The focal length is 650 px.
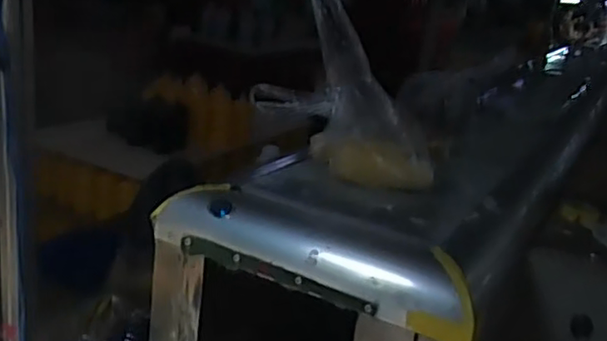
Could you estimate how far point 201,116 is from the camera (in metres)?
2.357

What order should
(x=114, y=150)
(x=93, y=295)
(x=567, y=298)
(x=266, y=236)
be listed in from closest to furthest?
(x=266, y=236) < (x=567, y=298) < (x=93, y=295) < (x=114, y=150)

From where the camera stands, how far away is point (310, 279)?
0.746m

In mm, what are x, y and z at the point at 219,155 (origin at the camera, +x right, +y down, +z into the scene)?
(-288, -53, 2219)

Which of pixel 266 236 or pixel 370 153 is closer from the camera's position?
pixel 266 236

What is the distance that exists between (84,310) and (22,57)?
0.884m

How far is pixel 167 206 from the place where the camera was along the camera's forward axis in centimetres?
83.0

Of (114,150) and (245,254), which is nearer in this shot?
(245,254)

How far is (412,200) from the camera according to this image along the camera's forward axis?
0.912 m

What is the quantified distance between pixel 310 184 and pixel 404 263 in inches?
8.83

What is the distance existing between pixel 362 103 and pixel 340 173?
113 millimetres

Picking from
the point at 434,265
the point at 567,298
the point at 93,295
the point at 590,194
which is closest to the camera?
the point at 434,265

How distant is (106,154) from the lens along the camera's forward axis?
2.058m

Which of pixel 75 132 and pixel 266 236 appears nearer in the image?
pixel 266 236

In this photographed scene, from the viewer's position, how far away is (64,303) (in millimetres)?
1634

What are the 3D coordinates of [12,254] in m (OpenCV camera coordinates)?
(-0.458, 0.133, 1.016)

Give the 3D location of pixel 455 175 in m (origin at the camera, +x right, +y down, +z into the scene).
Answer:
(0.239, 0.008, 1.030)

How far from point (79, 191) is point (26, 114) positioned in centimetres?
111.3

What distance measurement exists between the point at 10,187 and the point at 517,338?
0.787 meters

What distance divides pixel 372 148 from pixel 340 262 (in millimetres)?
208

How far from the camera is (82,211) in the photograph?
80.54 inches

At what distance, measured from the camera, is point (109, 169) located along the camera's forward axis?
2.017 m

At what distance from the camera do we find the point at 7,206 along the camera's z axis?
99.7cm
